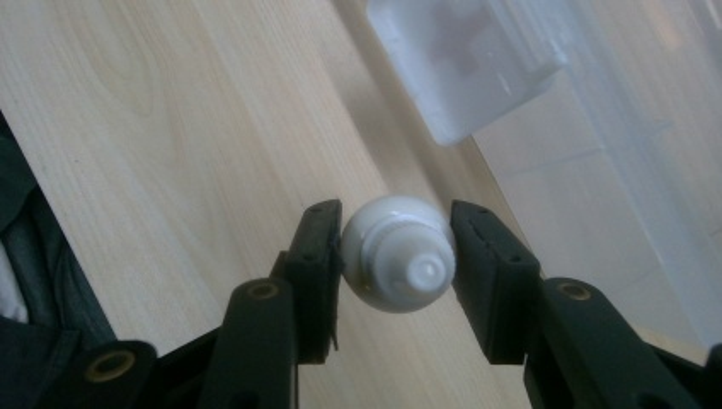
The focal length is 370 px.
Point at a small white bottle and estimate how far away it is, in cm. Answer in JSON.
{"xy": [397, 241], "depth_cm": 8.2}
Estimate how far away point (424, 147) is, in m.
0.205
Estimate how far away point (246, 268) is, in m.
0.192
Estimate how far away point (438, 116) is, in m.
0.148
